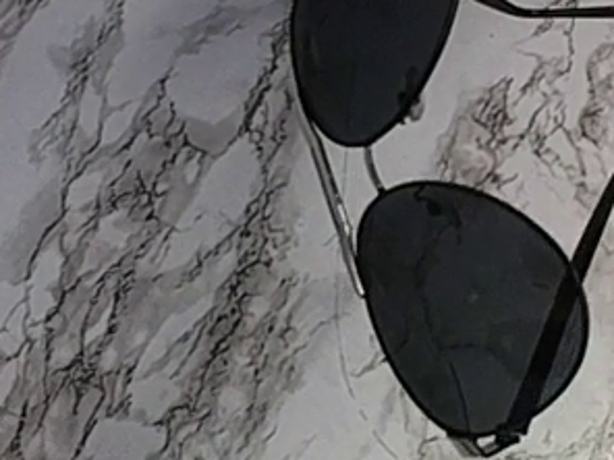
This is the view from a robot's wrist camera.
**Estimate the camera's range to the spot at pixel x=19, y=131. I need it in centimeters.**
32.8 centimeters.

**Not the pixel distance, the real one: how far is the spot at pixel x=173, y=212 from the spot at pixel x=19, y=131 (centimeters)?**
9.3 centimeters.

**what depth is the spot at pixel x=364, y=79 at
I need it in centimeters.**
17.8 centimeters.

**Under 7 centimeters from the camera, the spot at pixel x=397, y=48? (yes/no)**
No.

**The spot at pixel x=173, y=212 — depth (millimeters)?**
314 millimeters.

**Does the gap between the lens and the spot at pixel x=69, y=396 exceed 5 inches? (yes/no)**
Yes.

